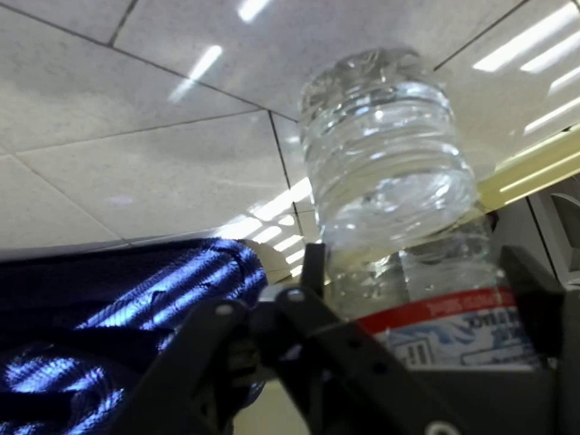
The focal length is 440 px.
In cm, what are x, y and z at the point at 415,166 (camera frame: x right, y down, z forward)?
(4.3, -1.7, 14.7)

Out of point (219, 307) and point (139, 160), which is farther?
point (139, 160)

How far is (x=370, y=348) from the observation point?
9.1 centimetres

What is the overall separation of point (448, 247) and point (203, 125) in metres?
0.116

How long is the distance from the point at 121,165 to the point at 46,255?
0.115 metres

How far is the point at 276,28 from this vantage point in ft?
0.501

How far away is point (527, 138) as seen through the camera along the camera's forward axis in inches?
9.38

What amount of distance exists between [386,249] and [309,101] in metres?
0.070

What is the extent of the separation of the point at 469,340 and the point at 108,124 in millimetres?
159

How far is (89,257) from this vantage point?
290 mm

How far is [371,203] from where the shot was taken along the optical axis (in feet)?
0.492

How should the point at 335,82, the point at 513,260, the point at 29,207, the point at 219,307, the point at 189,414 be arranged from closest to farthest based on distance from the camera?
1. the point at 189,414
2. the point at 219,307
3. the point at 513,260
4. the point at 335,82
5. the point at 29,207

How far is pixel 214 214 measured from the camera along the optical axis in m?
0.274

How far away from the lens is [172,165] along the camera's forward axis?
22.0 cm

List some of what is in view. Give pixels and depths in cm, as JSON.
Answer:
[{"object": "bottle", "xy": [389, 157], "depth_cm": 15.0}]

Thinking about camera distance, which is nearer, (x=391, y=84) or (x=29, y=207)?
(x=391, y=84)

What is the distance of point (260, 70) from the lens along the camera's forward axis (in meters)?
0.170

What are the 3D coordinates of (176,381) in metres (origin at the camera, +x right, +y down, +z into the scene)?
(-0.023, 0.033, 0.091)
